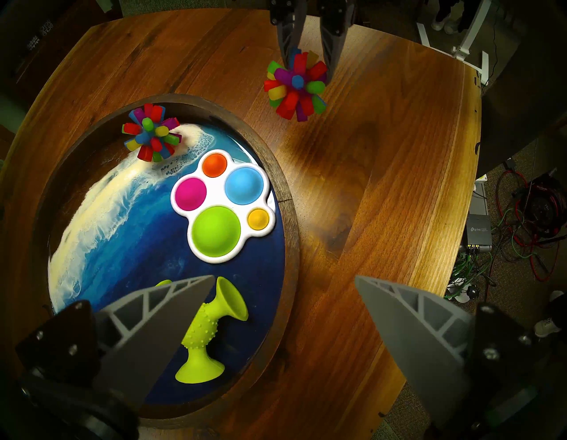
<question>Could you estimate how far the point at column 304, row 421 is from the camera in m? A rough figure will do.</question>
<answer>about 0.21 m</answer>
<question>Could you estimate how far the point at column 100, row 298 is from the camera in m? A rough figure will do.</question>
<answer>about 0.25 m</answer>
<question>Could you estimate how far the point at column 472, row 99 is from the camera in m? A rough figure will do.</question>
<answer>about 0.28 m</answer>
<question>Could you estimate how far the point at column 367, row 392 is from the camera in m? A rough figure will do.</question>
<answer>about 0.21 m</answer>
